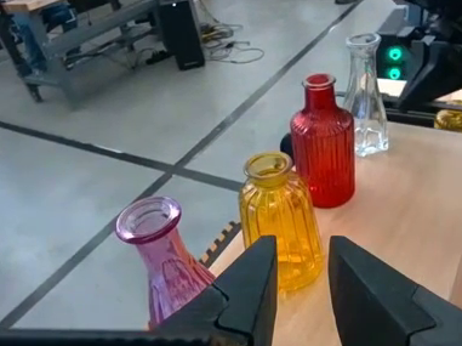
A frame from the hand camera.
Query: Looking through the camera, which side of the amber-yellow vase near (275, 204) does the pink vase near (146, 223) not sit on, left or right?
(A) right (B) left
Result: A
Query: If a point cloud filter discards everything nearer than a cutoff distance, which of the pink vase near (146, 223) or the red vase near (321, 123) could survive while the other is cut?
(A) the pink vase (B) the red vase
Result: B
Query: A card covers exactly one half of the image, left or right. Which half must it be if the pink vase near (146, 223) is showing?
(A) left (B) right
Result: B
Query: Moving the pink vase near (146, 223) and the red vase near (321, 123) only sideways so that one eclipses the other as seen from the camera, which does the eclipsing, the pink vase near (146, 223) or the red vase near (321, 123)?
(A) the red vase (B) the pink vase
Result: B
